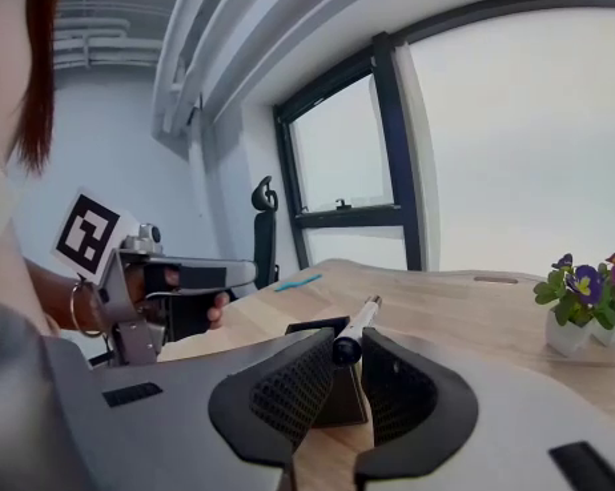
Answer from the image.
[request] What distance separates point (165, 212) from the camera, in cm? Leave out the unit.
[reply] 173.1
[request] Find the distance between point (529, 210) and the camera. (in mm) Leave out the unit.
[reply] 470
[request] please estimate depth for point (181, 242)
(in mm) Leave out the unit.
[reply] 1831
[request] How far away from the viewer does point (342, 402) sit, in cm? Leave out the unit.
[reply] 19.5
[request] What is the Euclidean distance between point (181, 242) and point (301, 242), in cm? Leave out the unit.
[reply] 119.0
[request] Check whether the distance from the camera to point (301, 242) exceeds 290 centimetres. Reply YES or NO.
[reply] NO
